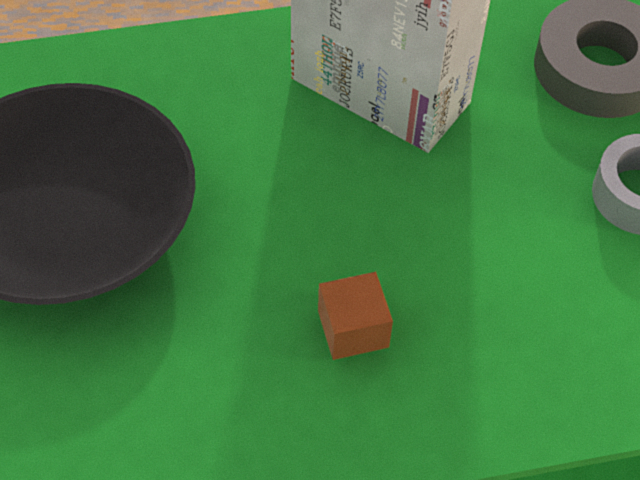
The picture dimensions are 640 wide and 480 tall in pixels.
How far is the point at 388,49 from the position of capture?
539 mm

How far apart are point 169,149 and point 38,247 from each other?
77 mm

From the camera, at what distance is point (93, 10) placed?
91.19 inches

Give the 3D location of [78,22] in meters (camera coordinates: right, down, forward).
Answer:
(-0.482, -0.434, 2.297)

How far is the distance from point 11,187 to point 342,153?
163 mm

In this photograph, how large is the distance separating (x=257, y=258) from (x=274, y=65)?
122 millimetres

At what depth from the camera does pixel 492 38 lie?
62.3 cm

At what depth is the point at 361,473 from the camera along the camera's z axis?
1.582 feet

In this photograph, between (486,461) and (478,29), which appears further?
(478,29)

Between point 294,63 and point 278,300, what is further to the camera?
point 294,63

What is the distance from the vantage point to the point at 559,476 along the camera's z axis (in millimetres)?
669

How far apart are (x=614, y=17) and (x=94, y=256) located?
29.8 cm

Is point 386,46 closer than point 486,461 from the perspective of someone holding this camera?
No

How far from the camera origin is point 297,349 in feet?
1.687

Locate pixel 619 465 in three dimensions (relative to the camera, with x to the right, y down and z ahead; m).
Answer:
(0.175, 0.132, 0.673)

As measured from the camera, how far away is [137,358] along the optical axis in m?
0.510

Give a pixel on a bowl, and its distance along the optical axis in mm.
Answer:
(86, 191), 556 mm

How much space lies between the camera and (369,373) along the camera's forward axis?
1.668 ft
